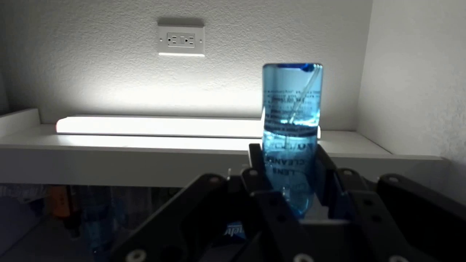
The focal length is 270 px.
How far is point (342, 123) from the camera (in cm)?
72.0
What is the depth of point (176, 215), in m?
0.096
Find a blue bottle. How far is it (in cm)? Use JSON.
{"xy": [292, 83], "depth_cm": 13.3}
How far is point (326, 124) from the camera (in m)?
0.721
